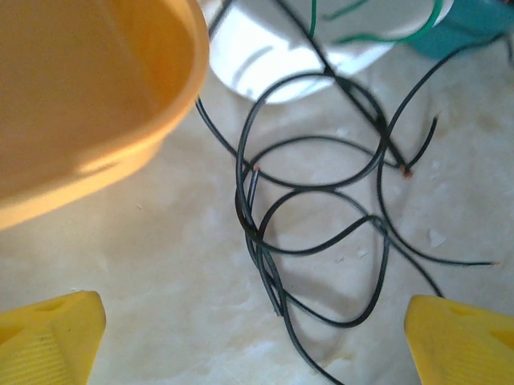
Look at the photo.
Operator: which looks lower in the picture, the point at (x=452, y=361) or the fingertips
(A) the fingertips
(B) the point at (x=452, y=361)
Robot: B
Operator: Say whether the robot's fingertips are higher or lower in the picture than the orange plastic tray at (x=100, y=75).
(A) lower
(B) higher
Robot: A
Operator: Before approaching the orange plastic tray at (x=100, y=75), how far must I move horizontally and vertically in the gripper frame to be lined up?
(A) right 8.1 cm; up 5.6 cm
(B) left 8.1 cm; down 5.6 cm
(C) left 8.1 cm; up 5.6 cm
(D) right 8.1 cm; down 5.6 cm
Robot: C
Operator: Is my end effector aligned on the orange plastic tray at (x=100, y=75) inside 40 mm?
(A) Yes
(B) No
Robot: B
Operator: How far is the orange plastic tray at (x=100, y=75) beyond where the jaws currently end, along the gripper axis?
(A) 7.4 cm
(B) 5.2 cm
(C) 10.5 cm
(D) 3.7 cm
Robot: C
